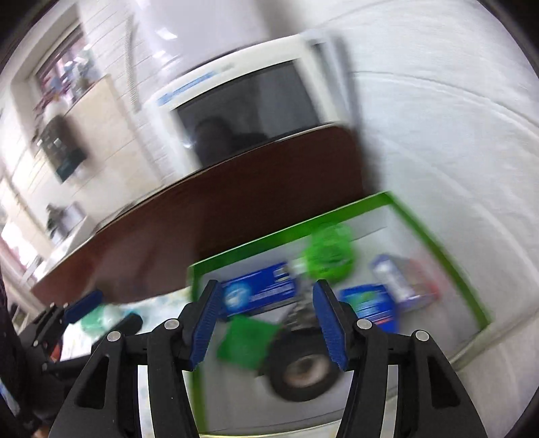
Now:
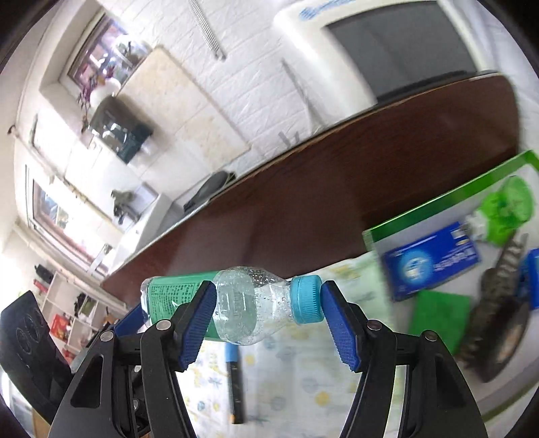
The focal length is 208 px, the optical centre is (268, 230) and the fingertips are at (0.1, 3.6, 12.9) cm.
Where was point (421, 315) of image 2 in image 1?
[232, 334]
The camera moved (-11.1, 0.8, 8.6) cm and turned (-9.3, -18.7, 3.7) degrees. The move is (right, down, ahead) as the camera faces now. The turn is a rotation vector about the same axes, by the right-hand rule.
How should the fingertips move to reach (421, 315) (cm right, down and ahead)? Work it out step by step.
Same point in image 1: (232, 334)
Lens distortion: too large to triangulate
Depth ≈ 15.5 cm
Right of the camera ≈ 15.6 cm
Down from the camera ≈ 8.6 cm
Offset = (right, down, depth) - fingertips = (15.6, 8.6, 15.5) - (0.1, 3.6, 12.9) = (15.5, 5.0, 2.6) cm
If I closed now, would that point be between the fingertips? no
